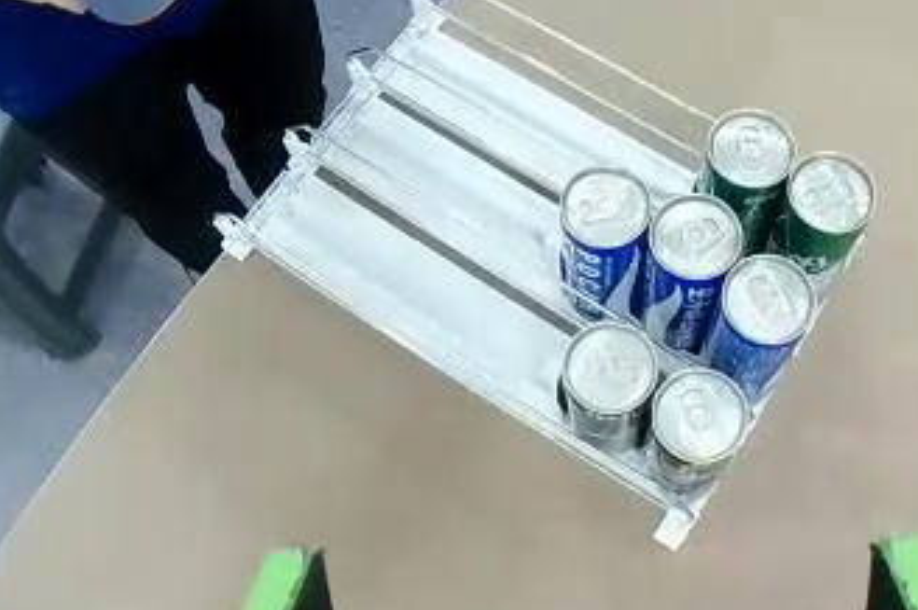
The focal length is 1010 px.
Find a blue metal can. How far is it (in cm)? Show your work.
Location: (771, 298)
Endpoints: (723, 298), (795, 346)
Span in pixels = √((795 - 723)² + (346 - 298)²) = 87 px
Physical span ≈ 4.6 cm
Depth = focal length × physical span / span in pixels = 1010 × 4.6 / 87 = 53.4 cm
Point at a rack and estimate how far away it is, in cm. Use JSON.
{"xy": [415, 211], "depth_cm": 70.1}
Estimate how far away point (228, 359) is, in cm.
66.2
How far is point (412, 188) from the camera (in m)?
0.709
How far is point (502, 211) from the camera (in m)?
0.702
